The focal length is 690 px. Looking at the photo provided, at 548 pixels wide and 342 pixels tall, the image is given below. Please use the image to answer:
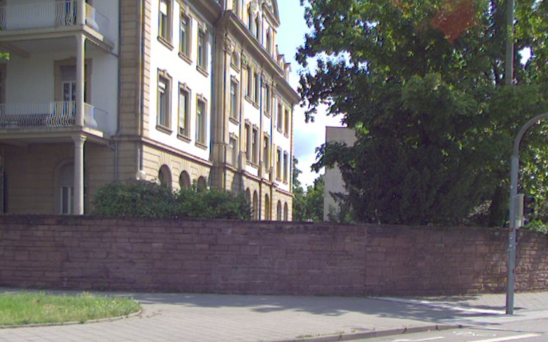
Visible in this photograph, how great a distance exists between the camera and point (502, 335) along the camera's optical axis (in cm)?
1353

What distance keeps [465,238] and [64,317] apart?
16.1m

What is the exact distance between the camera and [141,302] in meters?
16.7

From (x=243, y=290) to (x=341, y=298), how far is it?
2.99 m

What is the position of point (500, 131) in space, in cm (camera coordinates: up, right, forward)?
(115, 726, 2309)

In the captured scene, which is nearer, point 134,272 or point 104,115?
point 134,272

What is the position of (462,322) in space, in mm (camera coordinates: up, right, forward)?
(-3280, 4213, 15563)

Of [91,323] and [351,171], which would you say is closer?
[91,323]

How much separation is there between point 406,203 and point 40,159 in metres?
19.7

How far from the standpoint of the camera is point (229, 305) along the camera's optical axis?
1701 cm

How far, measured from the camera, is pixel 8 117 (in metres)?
32.9

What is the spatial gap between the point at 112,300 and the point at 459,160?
12.1 m

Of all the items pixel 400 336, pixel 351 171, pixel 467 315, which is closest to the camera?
pixel 400 336

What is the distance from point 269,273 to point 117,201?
16.8ft

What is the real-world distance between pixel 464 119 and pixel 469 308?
21.9ft

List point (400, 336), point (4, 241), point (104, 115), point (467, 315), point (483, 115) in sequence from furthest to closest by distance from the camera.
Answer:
point (104, 115) > point (483, 115) > point (4, 241) > point (467, 315) > point (400, 336)

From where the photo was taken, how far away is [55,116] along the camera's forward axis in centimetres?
3246

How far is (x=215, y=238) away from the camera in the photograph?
21.0 metres

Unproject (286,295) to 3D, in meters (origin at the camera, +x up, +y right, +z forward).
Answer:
(-3.64, 0.38, 20.90)

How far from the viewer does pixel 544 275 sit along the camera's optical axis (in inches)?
1088

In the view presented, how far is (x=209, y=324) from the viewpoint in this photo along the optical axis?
42.6 ft

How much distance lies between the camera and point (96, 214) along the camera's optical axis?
68.7 feet
